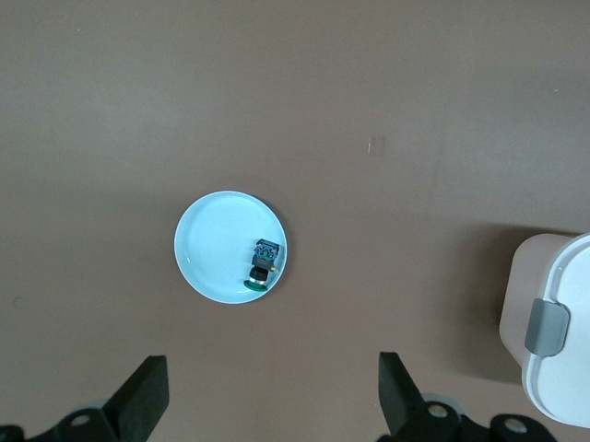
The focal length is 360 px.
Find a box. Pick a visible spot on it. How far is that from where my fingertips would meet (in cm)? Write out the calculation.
Where the fingertips would meet: pixel (275, 359), depth ≈ 16.4 cm
Box: pixel (561, 341), depth ≈ 41.8 cm
Forward = object depth - fingertip depth = 41.8 - 16.4 = 25.4 cm
Right of the fingertips ≈ 32.2 cm
Down from the fingertips ≈ 7.5 cm
Straight-line distance = √(forward² + right² + down²) = √(25.4² + 32.2² + 7.5²) = 41.7 cm
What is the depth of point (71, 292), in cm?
63.5
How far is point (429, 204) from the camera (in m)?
0.55
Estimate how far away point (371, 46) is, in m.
0.52
